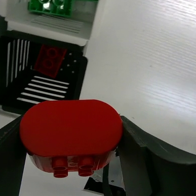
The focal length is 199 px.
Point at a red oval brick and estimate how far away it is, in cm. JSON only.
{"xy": [70, 127], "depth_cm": 11.6}
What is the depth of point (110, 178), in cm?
36.1
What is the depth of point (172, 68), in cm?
27.7
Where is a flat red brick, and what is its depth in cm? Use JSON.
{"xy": [50, 59], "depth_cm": 26.4}
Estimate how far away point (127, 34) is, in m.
0.261
